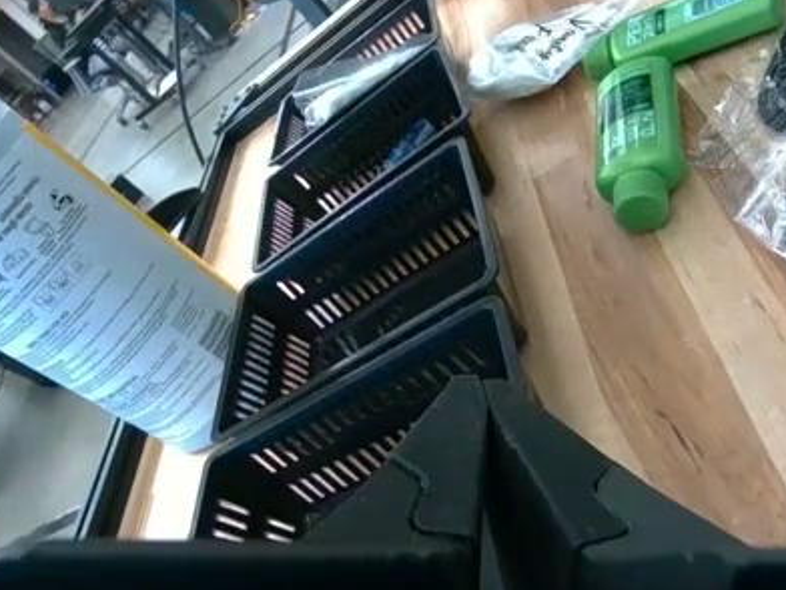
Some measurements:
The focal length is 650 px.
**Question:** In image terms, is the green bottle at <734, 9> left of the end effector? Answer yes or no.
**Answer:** No

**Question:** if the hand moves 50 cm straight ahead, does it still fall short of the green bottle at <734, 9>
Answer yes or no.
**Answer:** No

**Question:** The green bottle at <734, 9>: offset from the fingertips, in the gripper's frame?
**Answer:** Right 13.6 cm, up 8.4 cm, forward 23.8 cm

